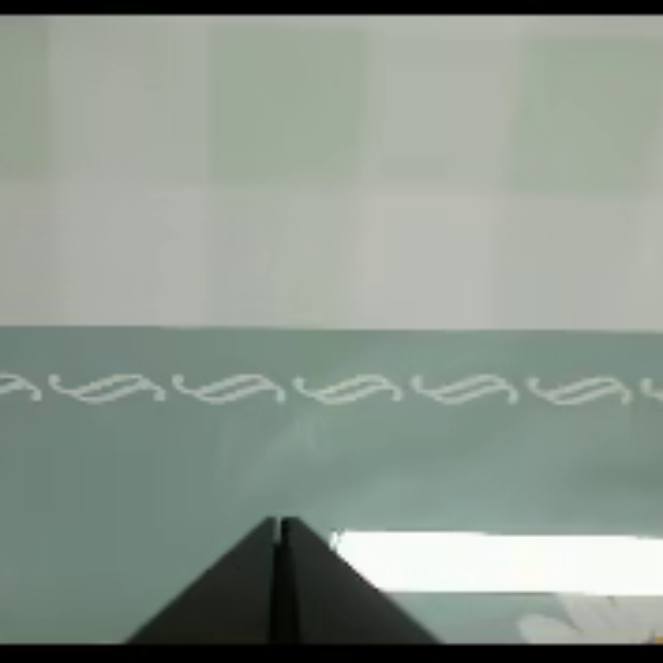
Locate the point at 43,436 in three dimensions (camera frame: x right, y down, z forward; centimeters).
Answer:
(-9.2, 3.3, 26.6)

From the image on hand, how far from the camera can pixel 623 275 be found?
274 mm

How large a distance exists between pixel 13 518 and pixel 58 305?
7.8cm

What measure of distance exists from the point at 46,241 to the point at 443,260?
0.384 ft

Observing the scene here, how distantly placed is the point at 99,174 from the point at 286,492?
0.395 feet

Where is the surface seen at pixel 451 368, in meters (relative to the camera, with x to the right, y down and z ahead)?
(0.038, 0.012, 0.278)

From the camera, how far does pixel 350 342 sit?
0.269m

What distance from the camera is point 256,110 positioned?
23.8 centimetres

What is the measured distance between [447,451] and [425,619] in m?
0.072

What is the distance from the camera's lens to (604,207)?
10.42 inches

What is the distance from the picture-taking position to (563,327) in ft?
0.915

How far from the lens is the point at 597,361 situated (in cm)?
28.6

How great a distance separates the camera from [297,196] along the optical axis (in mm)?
249

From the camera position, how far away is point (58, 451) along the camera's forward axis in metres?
0.269

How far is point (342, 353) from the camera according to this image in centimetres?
27.0

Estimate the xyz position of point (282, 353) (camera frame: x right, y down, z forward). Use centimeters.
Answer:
(-1.5, 0.7, 26.8)

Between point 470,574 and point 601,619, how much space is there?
0.188ft

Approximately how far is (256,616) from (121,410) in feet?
0.461
